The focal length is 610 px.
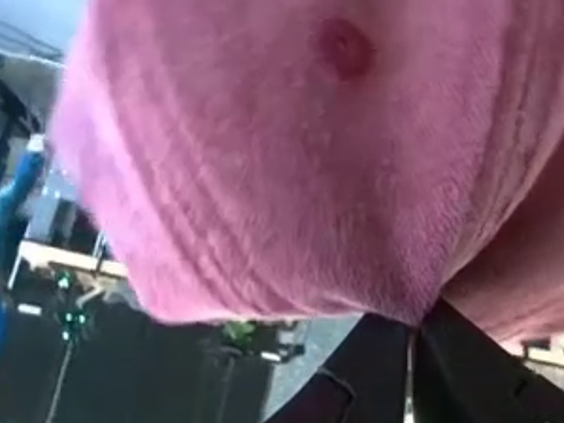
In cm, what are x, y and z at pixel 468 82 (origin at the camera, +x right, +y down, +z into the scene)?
(3.0, -2.0, 9.4)

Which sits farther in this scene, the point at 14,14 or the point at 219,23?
the point at 14,14

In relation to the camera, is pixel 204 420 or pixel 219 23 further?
pixel 204 420

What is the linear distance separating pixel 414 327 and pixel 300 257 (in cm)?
2.5

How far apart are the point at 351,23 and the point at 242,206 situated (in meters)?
0.04

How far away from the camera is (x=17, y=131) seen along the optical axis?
317.9 cm

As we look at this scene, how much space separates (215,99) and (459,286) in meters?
0.05

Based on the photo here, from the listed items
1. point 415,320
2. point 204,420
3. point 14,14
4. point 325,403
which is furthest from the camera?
point 204,420

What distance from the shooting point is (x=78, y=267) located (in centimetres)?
267.0

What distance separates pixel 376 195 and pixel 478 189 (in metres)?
0.02

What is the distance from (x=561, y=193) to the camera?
0.343 feet

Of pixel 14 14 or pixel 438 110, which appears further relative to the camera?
pixel 14 14

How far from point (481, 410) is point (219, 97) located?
0.07m

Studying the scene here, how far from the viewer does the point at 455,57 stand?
0.10m

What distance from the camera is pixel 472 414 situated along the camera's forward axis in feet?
0.21

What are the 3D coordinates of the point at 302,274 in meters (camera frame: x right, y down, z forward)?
(0.004, 0.011, 0.107)

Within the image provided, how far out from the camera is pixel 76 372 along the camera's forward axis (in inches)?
123.93

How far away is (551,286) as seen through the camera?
0.11 metres

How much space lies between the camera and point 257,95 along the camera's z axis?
106 millimetres

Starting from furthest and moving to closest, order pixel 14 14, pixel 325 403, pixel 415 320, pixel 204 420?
pixel 204 420, pixel 14 14, pixel 415 320, pixel 325 403

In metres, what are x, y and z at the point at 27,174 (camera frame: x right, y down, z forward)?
(-1.207, -0.176, 3.077)

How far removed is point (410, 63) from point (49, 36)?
9.012 feet

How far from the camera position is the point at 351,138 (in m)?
0.10
